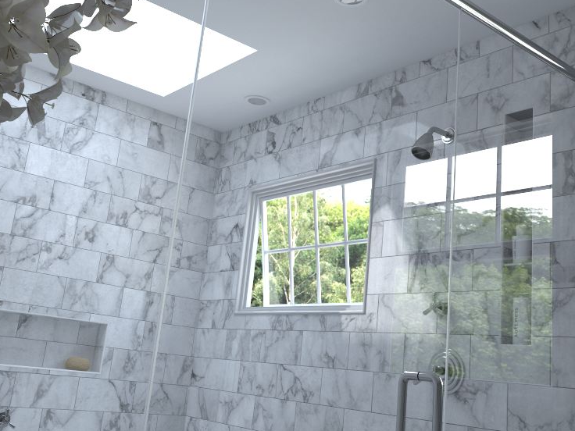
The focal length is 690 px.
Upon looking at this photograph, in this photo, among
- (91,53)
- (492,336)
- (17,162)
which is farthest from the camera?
(91,53)

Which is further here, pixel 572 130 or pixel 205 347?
pixel 572 130

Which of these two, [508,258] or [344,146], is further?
[344,146]

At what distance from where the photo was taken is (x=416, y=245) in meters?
5.13

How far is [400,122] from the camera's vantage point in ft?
19.0

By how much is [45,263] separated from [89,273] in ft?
1.08

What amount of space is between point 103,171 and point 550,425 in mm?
3877

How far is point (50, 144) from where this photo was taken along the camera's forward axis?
571 centimetres

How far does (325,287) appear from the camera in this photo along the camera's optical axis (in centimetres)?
530

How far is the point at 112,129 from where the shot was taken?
600cm

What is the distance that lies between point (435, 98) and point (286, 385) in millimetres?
2735

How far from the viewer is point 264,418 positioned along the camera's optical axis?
15.4ft

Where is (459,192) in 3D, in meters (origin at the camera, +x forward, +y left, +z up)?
(5.38, -1.34, 0.18)

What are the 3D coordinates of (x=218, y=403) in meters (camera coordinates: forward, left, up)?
(5.00, 0.49, -1.33)

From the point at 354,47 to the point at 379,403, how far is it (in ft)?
9.92

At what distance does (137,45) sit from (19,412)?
3.27 meters

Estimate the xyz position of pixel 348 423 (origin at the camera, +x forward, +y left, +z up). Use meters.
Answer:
(4.41, -0.39, -1.30)

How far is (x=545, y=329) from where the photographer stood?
4.82m

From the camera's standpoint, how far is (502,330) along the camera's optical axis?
15.6 ft

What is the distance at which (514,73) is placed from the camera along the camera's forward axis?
5992 millimetres

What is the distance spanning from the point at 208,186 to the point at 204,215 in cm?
30

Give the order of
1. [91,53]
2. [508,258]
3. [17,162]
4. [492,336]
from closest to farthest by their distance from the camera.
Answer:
1. [492,336]
2. [508,258]
3. [17,162]
4. [91,53]

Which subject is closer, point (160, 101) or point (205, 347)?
point (205, 347)
